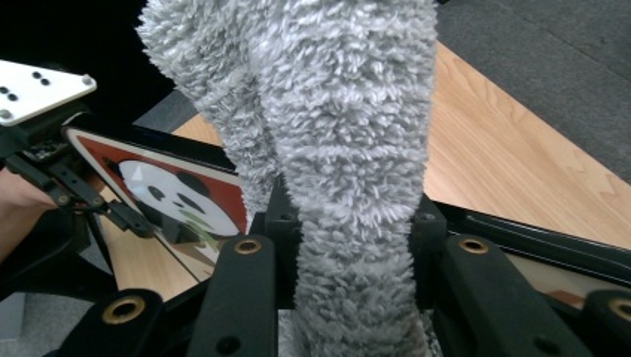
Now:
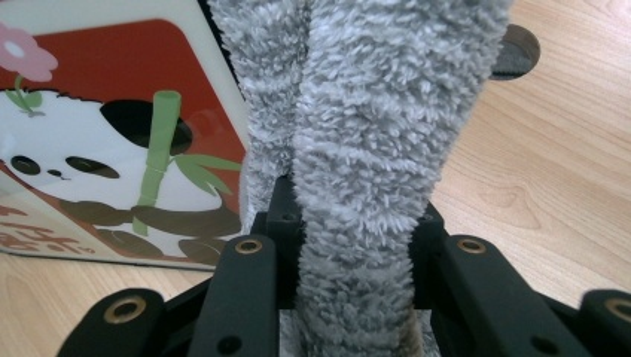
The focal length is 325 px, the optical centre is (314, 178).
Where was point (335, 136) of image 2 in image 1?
moved
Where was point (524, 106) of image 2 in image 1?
out of view
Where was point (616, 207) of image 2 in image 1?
out of view
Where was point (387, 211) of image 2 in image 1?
moved
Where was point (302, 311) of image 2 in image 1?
moved
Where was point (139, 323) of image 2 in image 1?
on the gripper
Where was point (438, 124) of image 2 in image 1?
moved
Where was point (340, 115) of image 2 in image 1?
moved
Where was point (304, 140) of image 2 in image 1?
moved
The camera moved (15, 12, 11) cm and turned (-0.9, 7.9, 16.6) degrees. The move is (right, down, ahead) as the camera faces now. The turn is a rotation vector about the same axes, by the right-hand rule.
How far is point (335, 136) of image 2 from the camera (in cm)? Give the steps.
In image 1: it moved, so can't triangulate
Estimated depth ≈ 7.2 cm
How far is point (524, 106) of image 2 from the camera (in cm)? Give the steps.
In image 1: out of view, so can't triangulate
Estimated depth ≈ 21.9 cm
